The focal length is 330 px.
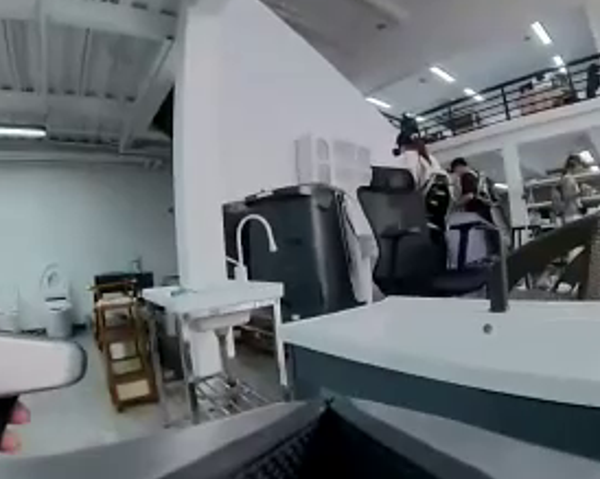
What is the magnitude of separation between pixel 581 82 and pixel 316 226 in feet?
20.149

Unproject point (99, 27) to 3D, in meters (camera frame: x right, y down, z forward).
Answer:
(-1.545, -1.580, 2.088)

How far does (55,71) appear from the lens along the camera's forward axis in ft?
9.220

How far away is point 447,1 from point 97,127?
7.131 metres

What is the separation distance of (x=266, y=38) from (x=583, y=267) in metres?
3.811

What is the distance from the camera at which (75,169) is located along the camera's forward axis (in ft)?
14.958

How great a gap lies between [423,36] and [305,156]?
17.811 feet

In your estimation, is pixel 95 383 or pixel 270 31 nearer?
pixel 95 383

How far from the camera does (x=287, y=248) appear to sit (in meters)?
1.984

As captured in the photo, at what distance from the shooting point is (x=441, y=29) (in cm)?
608.2

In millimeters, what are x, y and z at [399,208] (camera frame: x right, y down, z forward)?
(616, -192, 1992)

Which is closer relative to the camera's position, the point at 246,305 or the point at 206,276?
the point at 246,305

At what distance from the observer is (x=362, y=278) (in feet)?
7.285

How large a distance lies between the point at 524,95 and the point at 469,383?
7.040 metres

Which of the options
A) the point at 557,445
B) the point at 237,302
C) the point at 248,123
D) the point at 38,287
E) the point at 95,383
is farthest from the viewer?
the point at 38,287

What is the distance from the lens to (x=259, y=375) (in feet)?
5.596

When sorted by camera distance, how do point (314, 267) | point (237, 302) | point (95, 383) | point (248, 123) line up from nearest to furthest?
point (237, 302), point (314, 267), point (95, 383), point (248, 123)

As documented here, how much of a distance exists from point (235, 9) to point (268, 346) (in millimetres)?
3439

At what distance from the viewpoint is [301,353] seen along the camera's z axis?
2.173ft

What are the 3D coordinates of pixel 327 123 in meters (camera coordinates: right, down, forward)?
(0.312, -1.394, 3.843)

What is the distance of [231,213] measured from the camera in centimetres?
243.4

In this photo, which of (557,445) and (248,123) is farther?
(248,123)

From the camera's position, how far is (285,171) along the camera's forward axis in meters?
3.450
